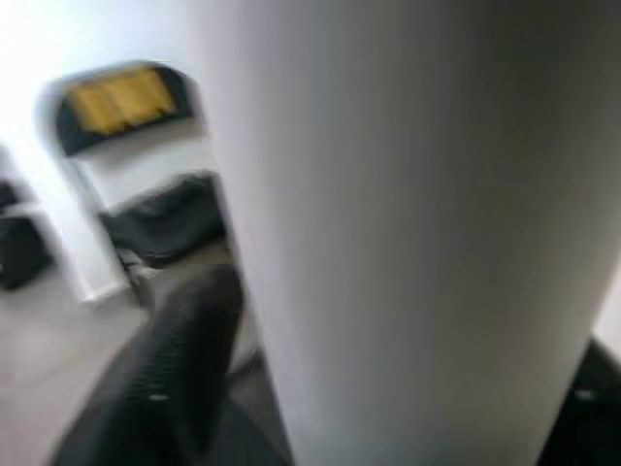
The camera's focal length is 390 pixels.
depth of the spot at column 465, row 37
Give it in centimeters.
4.4 centimeters.
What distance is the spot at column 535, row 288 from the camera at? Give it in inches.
Its depth is about 2.5 inches.
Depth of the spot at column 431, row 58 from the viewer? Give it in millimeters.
Its depth is about 45 millimeters.
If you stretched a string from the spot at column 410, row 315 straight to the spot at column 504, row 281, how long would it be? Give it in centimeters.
The distance is about 1.5 centimeters.
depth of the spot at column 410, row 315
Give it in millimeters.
Somewhere near 60 millimeters.
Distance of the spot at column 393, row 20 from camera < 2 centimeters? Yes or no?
No.
